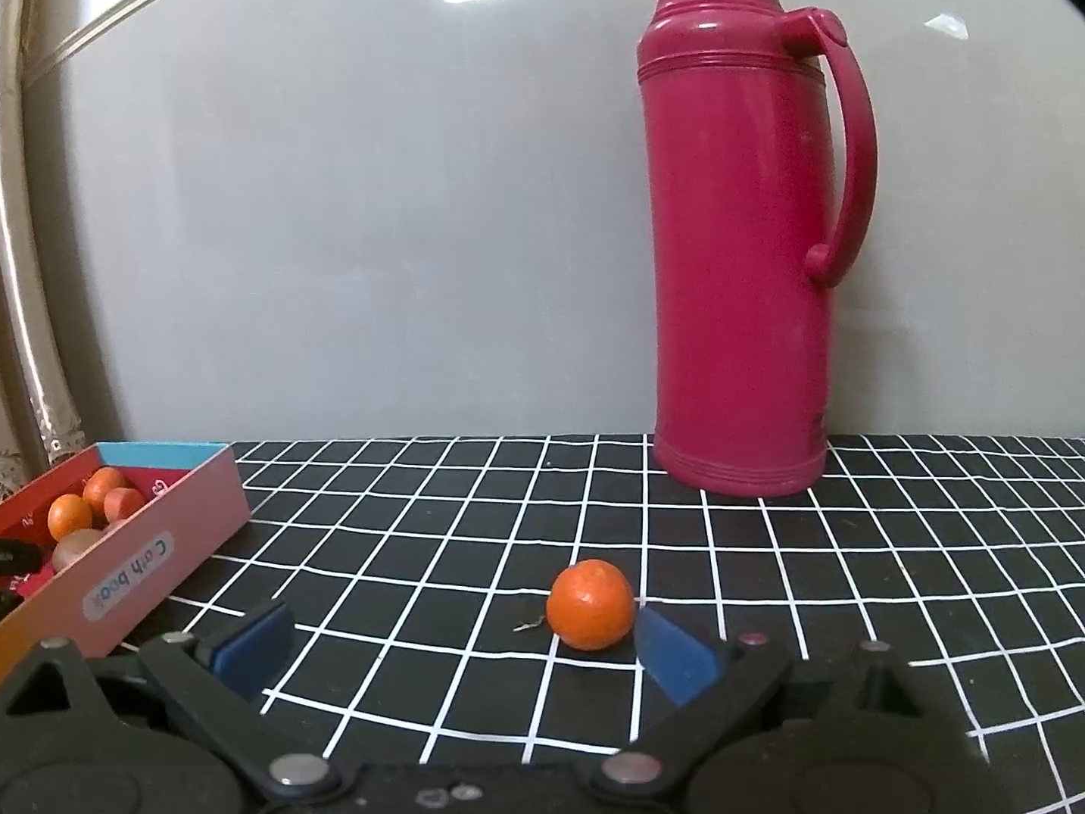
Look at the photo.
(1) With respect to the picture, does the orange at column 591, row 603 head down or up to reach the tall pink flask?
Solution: up
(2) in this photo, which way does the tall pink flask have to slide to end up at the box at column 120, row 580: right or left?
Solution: left
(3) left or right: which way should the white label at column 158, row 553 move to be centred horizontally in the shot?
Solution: right
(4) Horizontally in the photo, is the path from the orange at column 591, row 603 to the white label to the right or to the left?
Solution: left
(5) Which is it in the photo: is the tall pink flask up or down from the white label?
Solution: up
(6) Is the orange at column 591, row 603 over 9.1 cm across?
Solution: no
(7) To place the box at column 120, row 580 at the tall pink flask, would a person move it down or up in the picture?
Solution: up
